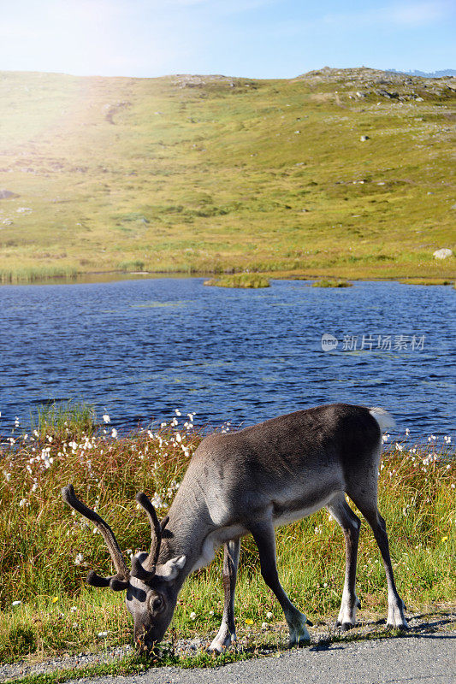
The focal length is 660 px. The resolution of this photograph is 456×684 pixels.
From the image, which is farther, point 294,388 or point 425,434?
point 294,388

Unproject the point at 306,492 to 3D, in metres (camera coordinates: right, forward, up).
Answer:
(0.87, 7.28, -1.65)

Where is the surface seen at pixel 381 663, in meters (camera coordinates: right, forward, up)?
(1.50, 6.46, -3.15)

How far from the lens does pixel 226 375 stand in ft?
97.8

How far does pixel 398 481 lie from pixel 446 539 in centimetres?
217

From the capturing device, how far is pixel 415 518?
11.3 metres

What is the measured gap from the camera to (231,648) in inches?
273

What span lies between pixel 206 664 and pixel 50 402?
1969cm

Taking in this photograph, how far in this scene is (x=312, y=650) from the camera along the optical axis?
684 cm

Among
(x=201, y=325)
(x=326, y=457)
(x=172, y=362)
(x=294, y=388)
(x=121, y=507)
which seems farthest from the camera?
(x=201, y=325)

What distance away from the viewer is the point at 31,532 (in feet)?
33.2

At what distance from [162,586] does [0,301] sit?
63.5 metres

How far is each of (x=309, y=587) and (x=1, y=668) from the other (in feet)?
12.6

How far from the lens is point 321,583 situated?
883cm

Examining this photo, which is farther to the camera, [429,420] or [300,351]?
[300,351]

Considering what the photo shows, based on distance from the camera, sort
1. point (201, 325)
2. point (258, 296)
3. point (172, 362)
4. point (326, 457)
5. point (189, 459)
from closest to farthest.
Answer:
point (326, 457) → point (189, 459) → point (172, 362) → point (201, 325) → point (258, 296)

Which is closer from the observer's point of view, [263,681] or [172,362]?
[263,681]

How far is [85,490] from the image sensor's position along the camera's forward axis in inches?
467

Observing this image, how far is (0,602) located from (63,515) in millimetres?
1897

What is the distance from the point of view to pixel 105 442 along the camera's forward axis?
567 inches

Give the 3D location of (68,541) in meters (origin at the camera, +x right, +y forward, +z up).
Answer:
(-2.38, 9.91, -2.99)

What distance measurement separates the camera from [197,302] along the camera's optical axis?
6091cm

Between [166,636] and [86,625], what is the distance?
35.9 inches
